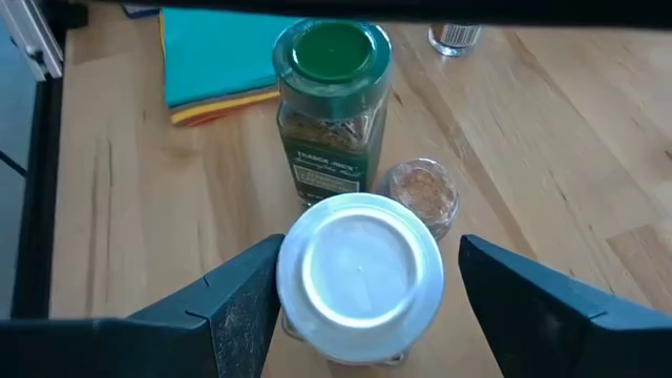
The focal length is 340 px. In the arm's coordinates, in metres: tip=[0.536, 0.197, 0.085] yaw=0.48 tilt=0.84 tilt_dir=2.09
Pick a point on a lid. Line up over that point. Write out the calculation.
Lid: at (360, 272)
Where the gripper would land: (375, 248)
Error right in the image ≈ -0.005 m
Error up in the image ≈ -0.012 m
Image right, in the arm's axes = (cos(yaw), sin(yaw)) = (cos(0.48), sin(0.48)) = (0.887, 0.462)
Image up, in the arm's axes = (-sin(yaw), cos(yaw)) = (-0.462, 0.887)
Move = error right × image right + error up × image up = -0.005 × (0.887, 0.462) + (-0.012) × (-0.462, 0.887) = (0.001, -0.013) m
Target = tip + move = (0.536, 0.197) + (0.001, -0.013) = (0.537, 0.184) m
Length of the move = √(0.001² + (-0.013)²) = 0.013 m
Lined up before moving (within 0.02 m)? 0.013 < 0.02, so yes
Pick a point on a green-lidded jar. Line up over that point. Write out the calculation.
Green-lidded jar: at (332, 54)
Where the gripper would land: (375, 248)
Error right in the image ≈ -0.014 m
Error up in the image ≈ 0.069 m
Image right, in the arm's axes = (cos(yaw), sin(yaw)) = (cos(0.48), sin(0.48)) = (0.887, 0.462)
Image up, in the arm's axes = (-sin(yaw), cos(yaw)) = (-0.462, 0.887)
Move = error right × image right + error up × image up = -0.014 × (0.887, 0.462) + 0.069 × (-0.462, 0.887) = (-0.044, 0.055) m
Target = tip + move = (0.536, 0.197) + (-0.044, 0.055) = (0.492, 0.252) m
Length of the move = √((-0.044)² + 0.055²) = 0.070 m
Lined up before moving (within 0.02 m)? 0.070 ≥ 0.02, so no
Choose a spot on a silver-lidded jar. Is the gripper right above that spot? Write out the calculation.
Silver-lidded jar: at (454, 37)
Where the gripper would land: (375, 248)
Error right in the image ≈ 0.071 m
Error up in the image ≈ 0.190 m
Image right, in the arm's axes = (cos(yaw), sin(yaw)) = (cos(0.48), sin(0.48)) = (0.887, 0.462)
Image up, in the arm's axes = (-sin(yaw), cos(yaw)) = (-0.462, 0.887)
Move = error right × image right + error up × image up = 0.071 × (0.887, 0.462) + 0.190 × (-0.462, 0.887) = (-0.025, 0.201) m
Target = tip + move = (0.536, 0.197) + (-0.025, 0.201) = (0.511, 0.398) m
Length of the move = √((-0.025)² + 0.201²) = 0.203 m
Lined up (within 0.02 m)? 0.203 ≥ 0.02, so no
